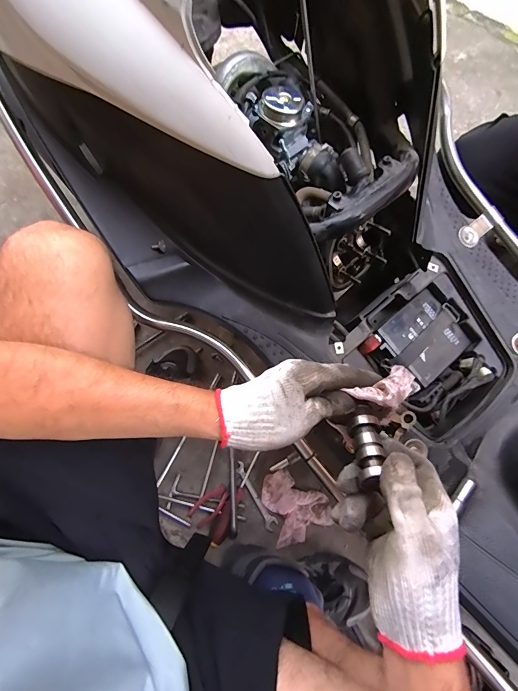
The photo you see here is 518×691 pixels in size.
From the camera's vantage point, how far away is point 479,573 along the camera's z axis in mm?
407

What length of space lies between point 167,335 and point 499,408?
68.3 centimetres

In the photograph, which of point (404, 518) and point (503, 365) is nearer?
point (404, 518)

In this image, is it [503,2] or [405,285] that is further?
[503,2]

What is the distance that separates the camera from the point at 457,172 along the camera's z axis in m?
0.549

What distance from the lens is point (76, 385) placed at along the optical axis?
0.916 ft

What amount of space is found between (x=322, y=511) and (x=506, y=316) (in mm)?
499

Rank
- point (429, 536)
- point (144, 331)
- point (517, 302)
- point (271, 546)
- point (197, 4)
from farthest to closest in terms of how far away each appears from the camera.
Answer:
point (144, 331), point (271, 546), point (517, 302), point (197, 4), point (429, 536)

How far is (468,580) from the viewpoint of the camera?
0.410m

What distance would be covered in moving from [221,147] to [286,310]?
21.0 centimetres

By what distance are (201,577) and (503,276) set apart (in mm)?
616

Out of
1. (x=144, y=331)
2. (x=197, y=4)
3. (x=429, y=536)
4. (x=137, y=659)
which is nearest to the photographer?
(x=429, y=536)

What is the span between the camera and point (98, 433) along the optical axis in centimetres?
29.8

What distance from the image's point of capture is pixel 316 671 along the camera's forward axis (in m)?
0.351

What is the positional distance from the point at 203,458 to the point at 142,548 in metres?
0.374

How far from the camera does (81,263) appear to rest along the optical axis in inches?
12.74

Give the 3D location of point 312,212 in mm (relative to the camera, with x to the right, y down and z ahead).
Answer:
(58, -145, 373)

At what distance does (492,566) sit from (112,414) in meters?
0.462

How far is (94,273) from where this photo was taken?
333mm

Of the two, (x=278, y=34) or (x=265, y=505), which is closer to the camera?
(x=278, y=34)

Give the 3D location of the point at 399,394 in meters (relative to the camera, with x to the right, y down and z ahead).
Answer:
(0.127, 0.045, 0.310)

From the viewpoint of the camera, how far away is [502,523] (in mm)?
422

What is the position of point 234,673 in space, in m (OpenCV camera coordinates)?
(-0.025, 0.339, 0.353)
